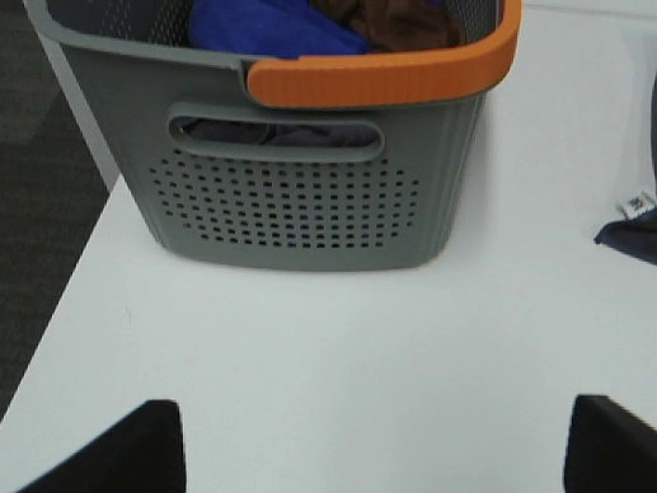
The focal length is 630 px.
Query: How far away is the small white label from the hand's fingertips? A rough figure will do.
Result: 444 mm.
